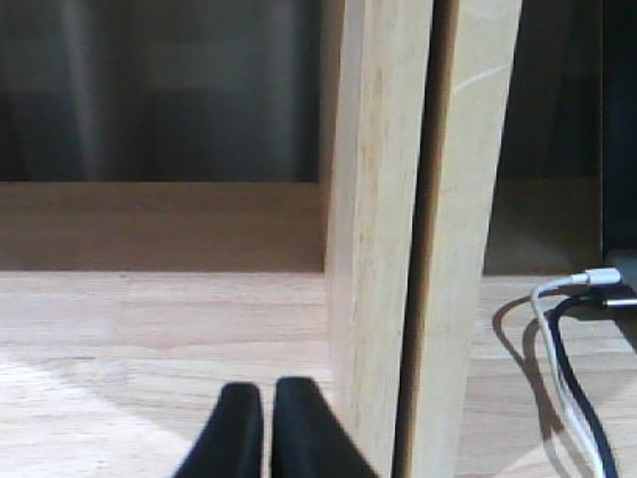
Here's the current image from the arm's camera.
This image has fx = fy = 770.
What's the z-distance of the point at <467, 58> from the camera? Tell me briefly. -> About 8.5 in from the camera.
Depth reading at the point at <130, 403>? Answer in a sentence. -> It's 13.6 in away.
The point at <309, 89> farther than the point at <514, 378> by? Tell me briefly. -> by 9.7 in
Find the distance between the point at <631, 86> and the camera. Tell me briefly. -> Looks like 17.6 in.
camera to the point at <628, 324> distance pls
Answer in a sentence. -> I'd say 16.2 in.
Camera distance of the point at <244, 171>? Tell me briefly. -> Roughly 25.8 in.
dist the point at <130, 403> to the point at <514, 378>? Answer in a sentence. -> The distance is about 7.1 in.
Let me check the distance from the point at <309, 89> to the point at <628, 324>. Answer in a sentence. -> That's roughly 12.3 in.
